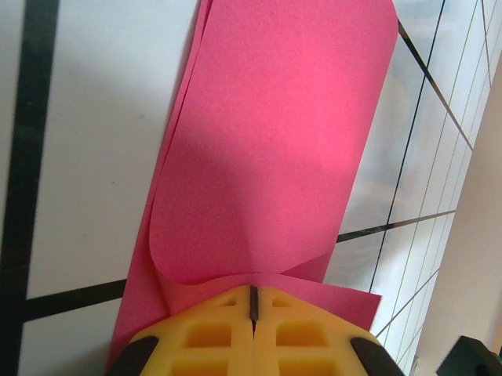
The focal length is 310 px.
teleop check: sideways distance from claw to the pink sheet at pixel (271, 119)? Report lengths in mm.
Answer:
Right by 4 millimetres
How much up-down offset separates the pink sheet from the TCP's approach line in the tool frame? Report lengths in mm.
Answer:
Up by 52 millimetres
how far till the fingertips are even with the pink sheet
Report lengths in mm.
Answer:
17 millimetres
